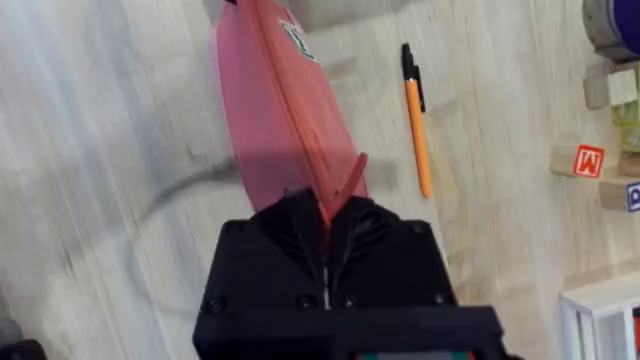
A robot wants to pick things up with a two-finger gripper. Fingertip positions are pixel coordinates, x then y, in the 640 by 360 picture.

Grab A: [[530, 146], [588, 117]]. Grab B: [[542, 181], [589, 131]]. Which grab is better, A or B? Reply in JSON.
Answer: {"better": "B", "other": "slips"}

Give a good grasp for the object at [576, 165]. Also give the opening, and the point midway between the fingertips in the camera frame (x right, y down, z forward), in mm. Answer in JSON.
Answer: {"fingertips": [[560, 184], [578, 137]], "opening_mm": 51, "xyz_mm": [249, -14, 371]}

